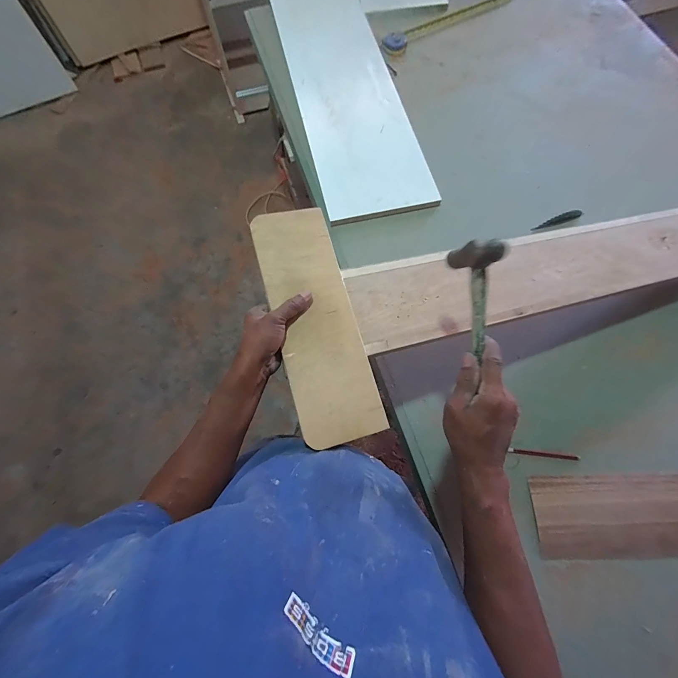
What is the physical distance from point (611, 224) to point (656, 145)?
48.7cm

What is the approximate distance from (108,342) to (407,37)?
1.93m

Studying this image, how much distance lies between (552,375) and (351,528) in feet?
1.90

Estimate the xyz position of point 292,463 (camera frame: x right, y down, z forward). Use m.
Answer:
(-0.058, 0.155, 0.393)

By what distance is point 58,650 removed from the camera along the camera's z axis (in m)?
0.16

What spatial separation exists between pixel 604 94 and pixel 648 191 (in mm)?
351

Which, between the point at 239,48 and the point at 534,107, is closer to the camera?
the point at 534,107

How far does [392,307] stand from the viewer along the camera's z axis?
51.0 cm

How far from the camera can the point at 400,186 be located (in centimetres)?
80.0

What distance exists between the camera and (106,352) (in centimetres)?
171.1

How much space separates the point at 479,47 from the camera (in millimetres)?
1034

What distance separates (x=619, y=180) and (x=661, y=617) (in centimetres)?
96.7

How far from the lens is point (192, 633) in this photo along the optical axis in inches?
6.74

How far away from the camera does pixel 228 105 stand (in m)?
2.19

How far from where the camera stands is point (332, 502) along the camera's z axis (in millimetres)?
325

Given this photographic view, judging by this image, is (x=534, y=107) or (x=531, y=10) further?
(x=531, y=10)

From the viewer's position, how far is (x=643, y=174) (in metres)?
0.85

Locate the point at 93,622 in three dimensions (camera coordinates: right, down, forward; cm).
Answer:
(-13.5, 15.6, 17.3)

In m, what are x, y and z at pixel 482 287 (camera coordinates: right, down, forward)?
(0.167, -0.060, 0.368)

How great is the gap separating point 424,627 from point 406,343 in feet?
1.11

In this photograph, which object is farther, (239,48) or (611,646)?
(239,48)

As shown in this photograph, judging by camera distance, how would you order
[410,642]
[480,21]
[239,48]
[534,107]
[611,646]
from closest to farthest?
[410,642], [611,646], [534,107], [480,21], [239,48]

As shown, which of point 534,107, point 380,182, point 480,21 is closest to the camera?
point 380,182
